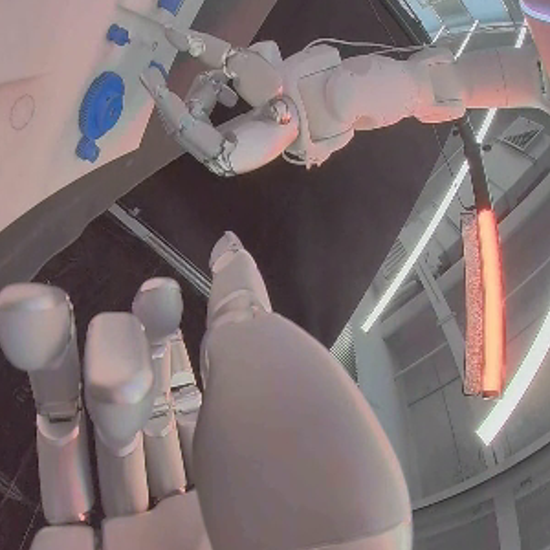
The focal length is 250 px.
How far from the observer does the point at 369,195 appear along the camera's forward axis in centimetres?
133.2

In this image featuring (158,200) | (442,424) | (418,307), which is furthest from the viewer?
(418,307)

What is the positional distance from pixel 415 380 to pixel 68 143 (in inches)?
132.01

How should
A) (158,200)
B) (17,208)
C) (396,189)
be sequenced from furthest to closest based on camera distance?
(396,189)
(158,200)
(17,208)

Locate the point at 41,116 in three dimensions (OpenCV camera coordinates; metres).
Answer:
(-0.180, -0.119, 0.133)

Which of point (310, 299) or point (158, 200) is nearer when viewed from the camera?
point (158, 200)

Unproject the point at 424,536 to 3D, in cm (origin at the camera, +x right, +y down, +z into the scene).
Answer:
(123.7, 146.1, 126.9)

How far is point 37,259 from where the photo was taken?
223 mm

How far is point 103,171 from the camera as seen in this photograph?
0.305m

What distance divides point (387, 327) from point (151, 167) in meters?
3.273

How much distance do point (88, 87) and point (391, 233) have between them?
5.033 ft

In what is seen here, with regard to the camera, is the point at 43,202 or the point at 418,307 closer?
the point at 43,202

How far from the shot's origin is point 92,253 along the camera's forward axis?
683 mm

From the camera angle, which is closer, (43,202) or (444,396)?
(43,202)

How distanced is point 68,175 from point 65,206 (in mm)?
47

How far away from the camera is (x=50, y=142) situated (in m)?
0.160

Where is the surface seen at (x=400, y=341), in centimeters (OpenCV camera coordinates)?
(170.4, 64.2, 309.5)

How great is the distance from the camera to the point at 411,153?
1318 millimetres

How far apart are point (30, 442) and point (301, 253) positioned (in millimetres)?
1324

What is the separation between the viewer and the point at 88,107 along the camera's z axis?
0.588 ft

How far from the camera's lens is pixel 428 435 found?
2152 mm

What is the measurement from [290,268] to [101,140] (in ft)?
3.721

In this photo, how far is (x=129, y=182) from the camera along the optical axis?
0.427m
